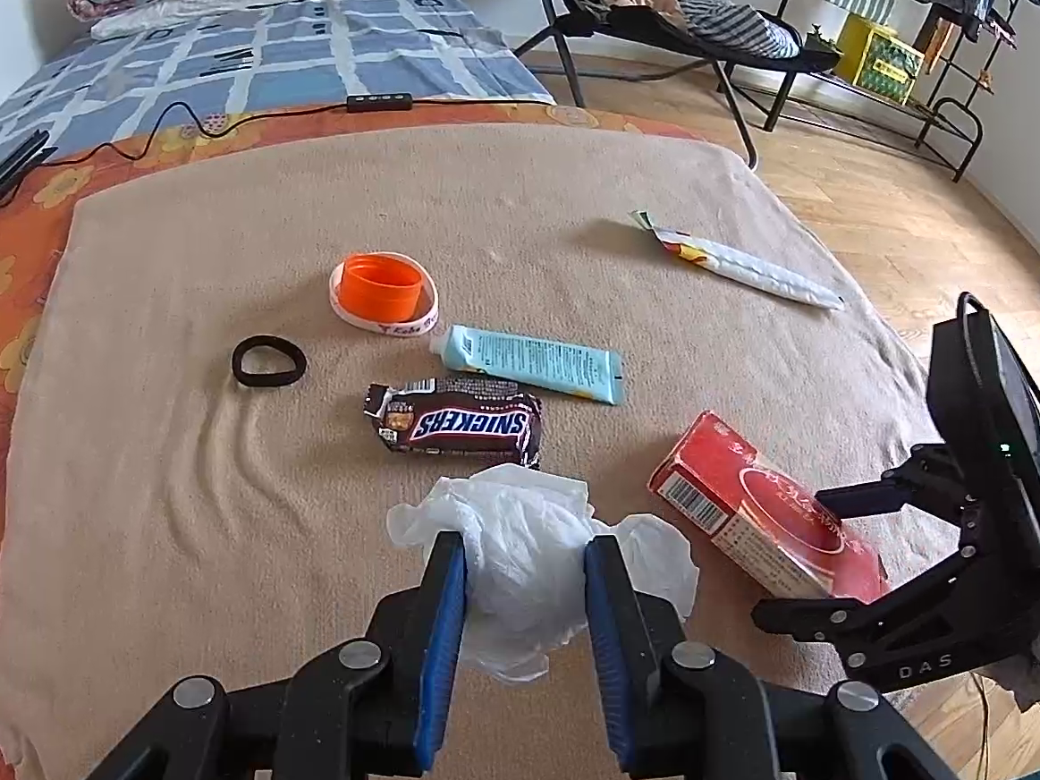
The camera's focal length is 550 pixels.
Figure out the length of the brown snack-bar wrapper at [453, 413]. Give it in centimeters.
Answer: approximately 8.6 cm
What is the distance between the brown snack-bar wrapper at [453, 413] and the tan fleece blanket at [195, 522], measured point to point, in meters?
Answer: approximately 0.133 m
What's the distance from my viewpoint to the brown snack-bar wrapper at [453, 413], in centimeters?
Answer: approximately 25.9 cm
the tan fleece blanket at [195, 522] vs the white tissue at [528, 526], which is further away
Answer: the tan fleece blanket
